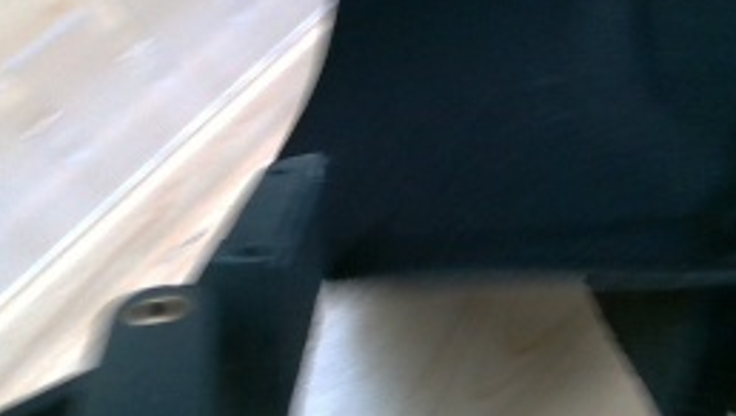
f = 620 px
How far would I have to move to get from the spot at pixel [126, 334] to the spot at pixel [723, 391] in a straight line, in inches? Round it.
3 in

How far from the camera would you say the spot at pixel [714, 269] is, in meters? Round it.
0.08 m

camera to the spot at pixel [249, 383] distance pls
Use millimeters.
81 mm

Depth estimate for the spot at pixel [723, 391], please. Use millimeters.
81 mm

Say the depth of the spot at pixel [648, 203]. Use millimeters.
88 mm

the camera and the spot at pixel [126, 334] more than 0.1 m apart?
no

